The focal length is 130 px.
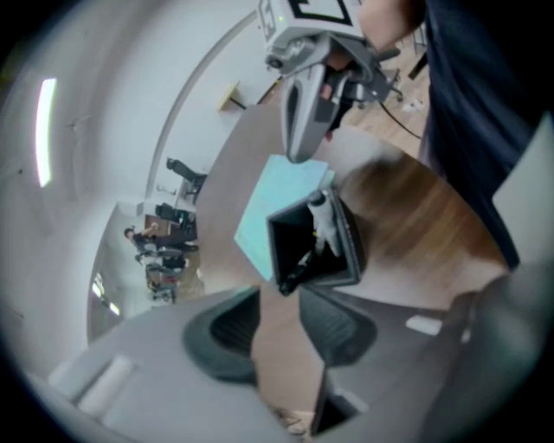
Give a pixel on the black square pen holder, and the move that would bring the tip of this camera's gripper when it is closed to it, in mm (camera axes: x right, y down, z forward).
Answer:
(351, 252), offset (49, -29, -16)

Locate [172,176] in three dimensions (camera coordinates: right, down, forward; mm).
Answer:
(-2392, -1008, 2396)

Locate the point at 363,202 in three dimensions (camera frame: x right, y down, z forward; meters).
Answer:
(0.137, -0.030, 0.190)

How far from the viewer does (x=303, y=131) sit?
0.369 ft

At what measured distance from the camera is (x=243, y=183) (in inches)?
17.67

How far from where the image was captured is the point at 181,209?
2733mm

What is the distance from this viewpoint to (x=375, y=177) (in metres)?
0.180

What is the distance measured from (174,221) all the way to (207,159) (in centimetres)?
180.8

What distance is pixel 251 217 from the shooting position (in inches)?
12.73

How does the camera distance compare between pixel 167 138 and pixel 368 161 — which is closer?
pixel 368 161

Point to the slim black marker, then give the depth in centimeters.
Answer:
(299, 268), 13.9 centimeters

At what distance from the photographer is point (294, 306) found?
239mm

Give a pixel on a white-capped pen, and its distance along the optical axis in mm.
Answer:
(322,221), 111 mm

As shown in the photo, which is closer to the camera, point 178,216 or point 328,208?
point 328,208

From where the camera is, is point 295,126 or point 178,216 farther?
point 178,216

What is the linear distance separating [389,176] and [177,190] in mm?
3673

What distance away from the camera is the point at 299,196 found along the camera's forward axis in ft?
0.772

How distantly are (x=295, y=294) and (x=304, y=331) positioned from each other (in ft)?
0.265

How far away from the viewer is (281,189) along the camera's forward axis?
0.270 metres

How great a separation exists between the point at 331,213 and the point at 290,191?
0.156 m
